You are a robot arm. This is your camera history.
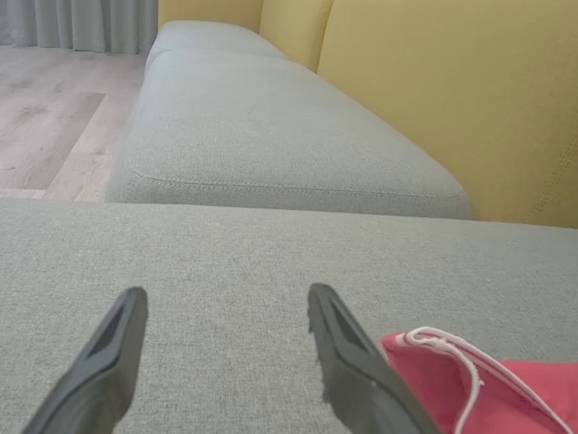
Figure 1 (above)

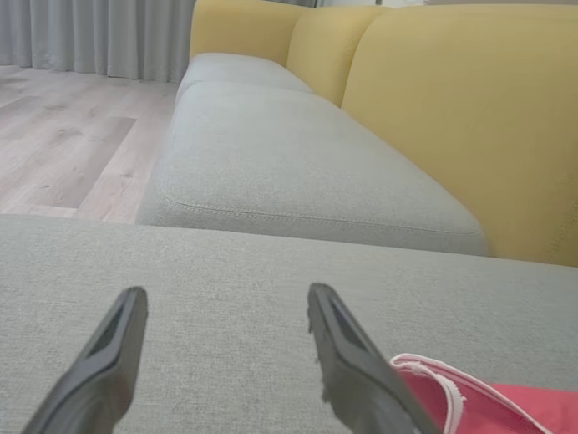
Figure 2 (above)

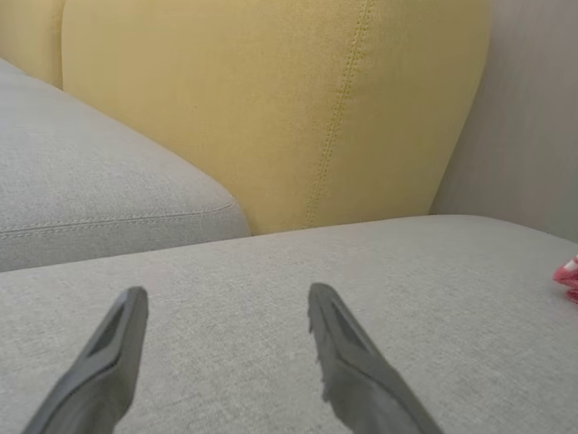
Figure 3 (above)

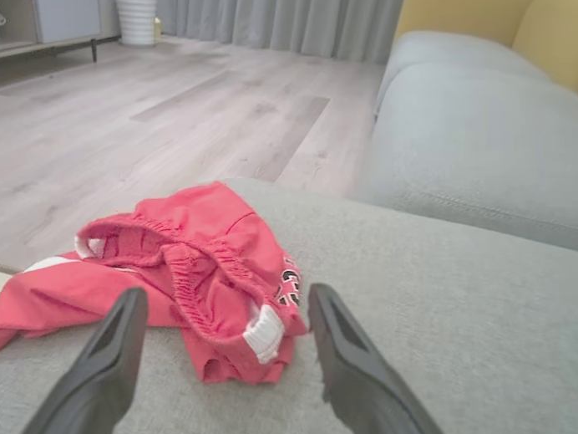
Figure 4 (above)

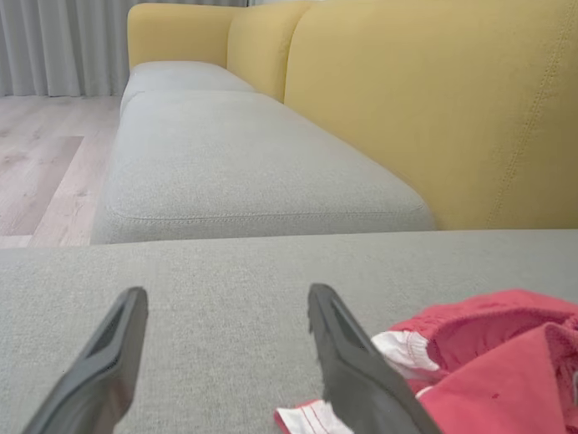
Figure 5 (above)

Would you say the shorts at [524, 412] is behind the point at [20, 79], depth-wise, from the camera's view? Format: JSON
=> {"value": false}
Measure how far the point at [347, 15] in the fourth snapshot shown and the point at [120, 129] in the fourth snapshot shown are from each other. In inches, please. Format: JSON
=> {"value_in": 101.5}
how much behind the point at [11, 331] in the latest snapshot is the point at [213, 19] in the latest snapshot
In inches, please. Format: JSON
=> {"value_in": 92.7}
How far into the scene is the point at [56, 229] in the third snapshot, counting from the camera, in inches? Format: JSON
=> {"value_in": 13.8}
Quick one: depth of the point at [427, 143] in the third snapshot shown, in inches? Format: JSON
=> {"value_in": 24.0}
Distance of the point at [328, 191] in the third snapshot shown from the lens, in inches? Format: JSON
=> {"value_in": 21.3}
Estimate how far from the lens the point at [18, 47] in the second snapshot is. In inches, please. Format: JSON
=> {"value_in": 126.6}
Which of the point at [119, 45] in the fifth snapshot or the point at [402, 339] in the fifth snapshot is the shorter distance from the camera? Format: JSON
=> {"value": "point at [402, 339] in the fifth snapshot"}
